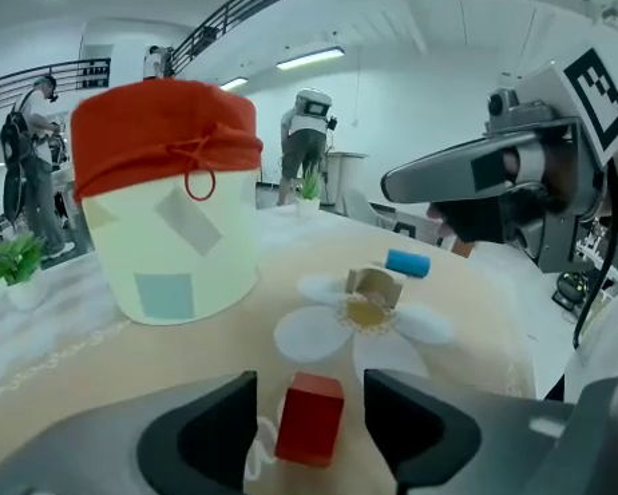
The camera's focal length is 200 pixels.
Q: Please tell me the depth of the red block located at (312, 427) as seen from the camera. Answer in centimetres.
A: 7.4cm
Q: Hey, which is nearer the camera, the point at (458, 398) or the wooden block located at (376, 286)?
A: the point at (458, 398)
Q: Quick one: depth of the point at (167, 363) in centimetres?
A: 11.8cm
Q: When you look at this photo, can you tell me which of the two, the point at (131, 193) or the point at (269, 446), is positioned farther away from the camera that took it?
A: the point at (131, 193)
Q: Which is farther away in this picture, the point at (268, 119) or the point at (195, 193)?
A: the point at (268, 119)
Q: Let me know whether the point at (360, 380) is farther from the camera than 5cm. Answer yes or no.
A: yes
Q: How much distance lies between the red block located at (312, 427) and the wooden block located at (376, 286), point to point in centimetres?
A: 17.2cm
